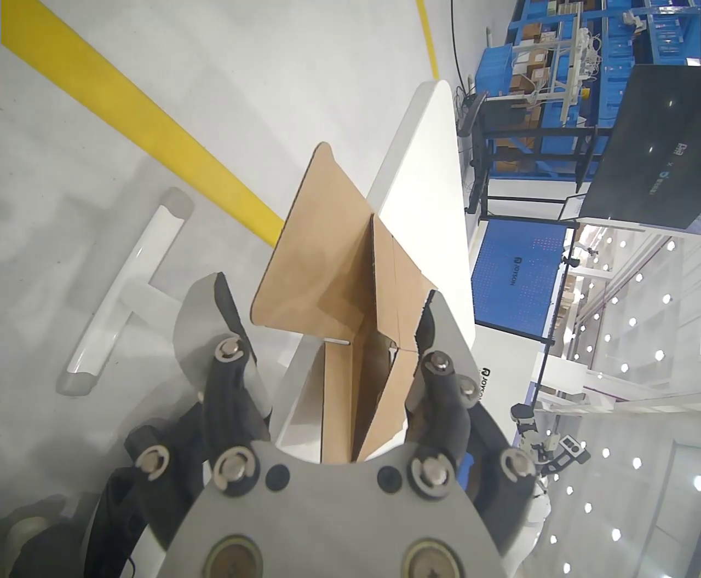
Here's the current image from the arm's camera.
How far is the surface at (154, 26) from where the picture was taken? That's 0.484 m.
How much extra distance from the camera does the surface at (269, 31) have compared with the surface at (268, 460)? Something like 0.618 m.
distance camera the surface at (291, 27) 0.727 m from the camera.
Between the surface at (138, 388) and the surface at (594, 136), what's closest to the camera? Should be the surface at (138, 388).
